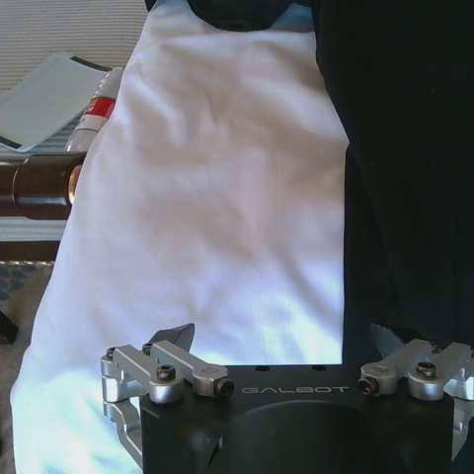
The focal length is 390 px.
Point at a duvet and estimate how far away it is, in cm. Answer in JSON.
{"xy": [210, 197], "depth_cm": 26.2}
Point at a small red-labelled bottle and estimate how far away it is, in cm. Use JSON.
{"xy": [95, 110], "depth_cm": 47.7}
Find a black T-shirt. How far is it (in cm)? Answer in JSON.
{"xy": [437, 177], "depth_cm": 24.9}
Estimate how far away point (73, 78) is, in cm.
58.9
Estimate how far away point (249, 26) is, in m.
0.343
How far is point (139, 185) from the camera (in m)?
0.272
